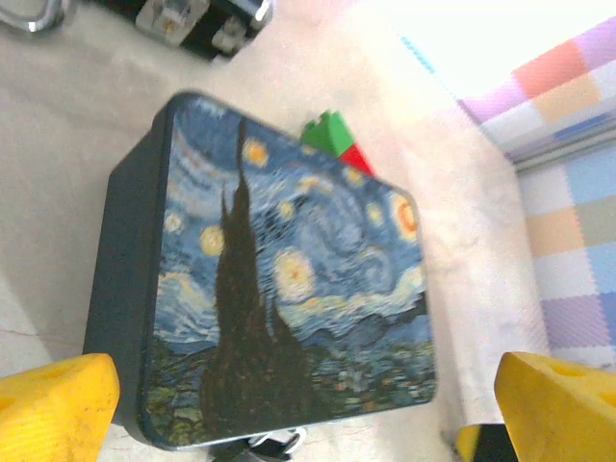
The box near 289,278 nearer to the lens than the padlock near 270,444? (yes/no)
Yes.
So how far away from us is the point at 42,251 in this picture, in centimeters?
16.4
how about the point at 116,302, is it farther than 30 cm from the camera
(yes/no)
No.
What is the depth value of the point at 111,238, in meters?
0.166
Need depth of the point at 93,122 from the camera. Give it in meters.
0.194
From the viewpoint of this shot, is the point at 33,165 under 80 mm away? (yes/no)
No.
